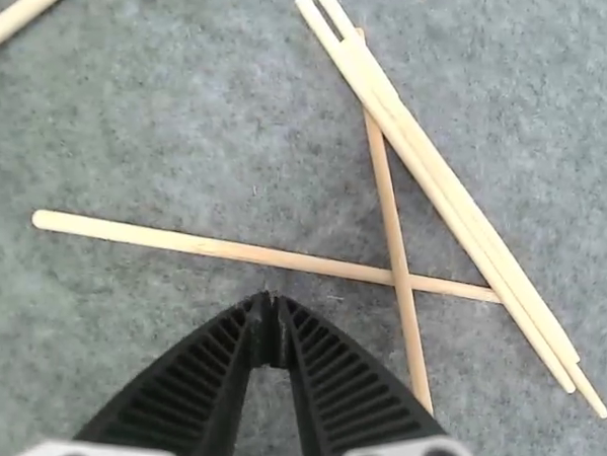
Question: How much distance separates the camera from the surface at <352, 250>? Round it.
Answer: 17 cm.

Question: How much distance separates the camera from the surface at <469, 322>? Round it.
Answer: 19 cm.

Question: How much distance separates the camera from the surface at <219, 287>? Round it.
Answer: 15 cm.

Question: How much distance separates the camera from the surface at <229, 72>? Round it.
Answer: 17 cm.

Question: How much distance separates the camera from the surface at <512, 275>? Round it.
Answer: 19 cm.

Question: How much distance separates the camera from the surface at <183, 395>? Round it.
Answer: 9 cm.

